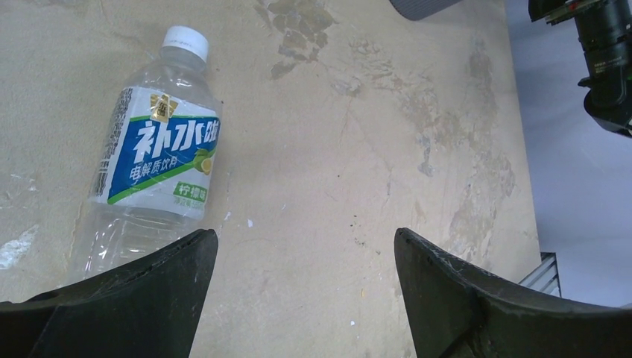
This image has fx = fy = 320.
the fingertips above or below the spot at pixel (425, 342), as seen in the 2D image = above
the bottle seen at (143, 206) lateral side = left
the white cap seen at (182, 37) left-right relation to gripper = left
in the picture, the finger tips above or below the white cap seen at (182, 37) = below
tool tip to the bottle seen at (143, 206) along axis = 28 millimetres
